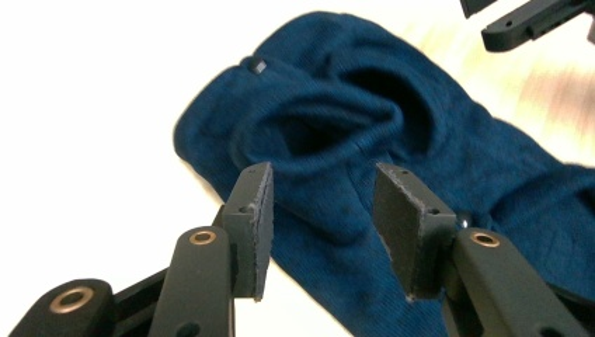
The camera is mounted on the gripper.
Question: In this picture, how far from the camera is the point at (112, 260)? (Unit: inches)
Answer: Approximately 6.7 in.

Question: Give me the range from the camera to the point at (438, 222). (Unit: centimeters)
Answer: Roughly 7.2 cm.

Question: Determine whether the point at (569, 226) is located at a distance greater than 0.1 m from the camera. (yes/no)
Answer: yes

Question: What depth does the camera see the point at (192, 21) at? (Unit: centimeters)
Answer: It's roughly 23.5 cm from the lens.

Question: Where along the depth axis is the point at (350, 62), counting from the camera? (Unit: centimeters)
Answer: I'd estimate 20.4 cm.

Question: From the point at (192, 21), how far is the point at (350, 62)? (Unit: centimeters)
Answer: I'd say 12.7 cm.

